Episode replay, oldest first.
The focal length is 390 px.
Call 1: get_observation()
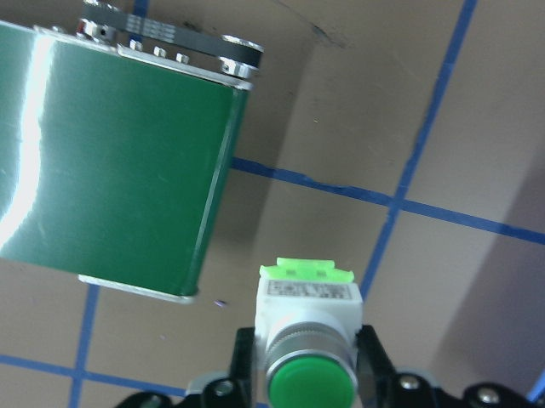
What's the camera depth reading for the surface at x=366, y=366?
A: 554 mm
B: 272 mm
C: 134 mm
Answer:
C
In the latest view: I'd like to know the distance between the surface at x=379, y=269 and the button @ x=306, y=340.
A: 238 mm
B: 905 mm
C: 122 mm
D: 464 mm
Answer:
A
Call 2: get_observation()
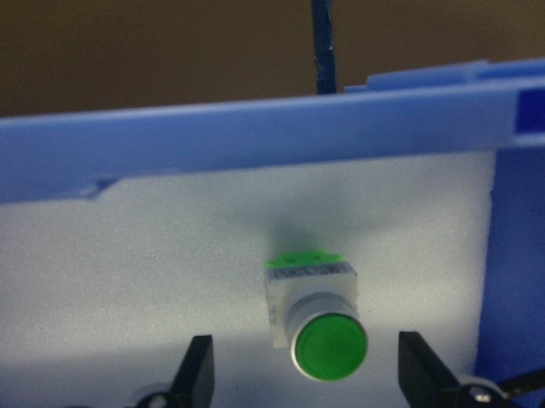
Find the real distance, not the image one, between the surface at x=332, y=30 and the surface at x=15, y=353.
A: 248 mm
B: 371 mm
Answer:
A
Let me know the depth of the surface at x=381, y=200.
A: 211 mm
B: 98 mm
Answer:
A
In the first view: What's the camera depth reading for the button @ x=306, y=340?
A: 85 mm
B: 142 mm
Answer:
B
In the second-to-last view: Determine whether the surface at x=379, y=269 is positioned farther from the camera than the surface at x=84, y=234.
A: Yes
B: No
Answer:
A
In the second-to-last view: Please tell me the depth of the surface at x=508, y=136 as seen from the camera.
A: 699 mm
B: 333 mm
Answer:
B
